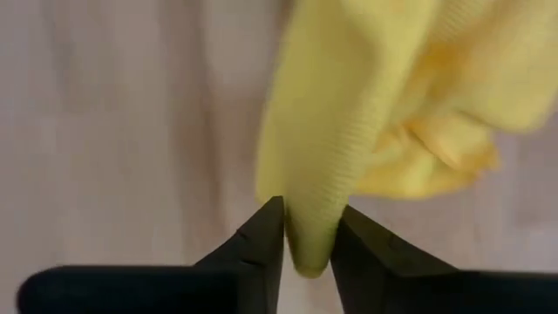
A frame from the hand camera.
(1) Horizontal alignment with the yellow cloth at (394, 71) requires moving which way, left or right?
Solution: right
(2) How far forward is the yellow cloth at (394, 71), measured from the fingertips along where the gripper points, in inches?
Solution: around 0.2 in
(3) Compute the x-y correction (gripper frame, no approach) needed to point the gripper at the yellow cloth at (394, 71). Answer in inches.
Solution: right 1.1 in and up 2.0 in
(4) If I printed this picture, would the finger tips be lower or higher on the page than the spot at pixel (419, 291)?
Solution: higher
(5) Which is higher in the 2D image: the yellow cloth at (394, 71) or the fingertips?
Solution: the yellow cloth at (394, 71)
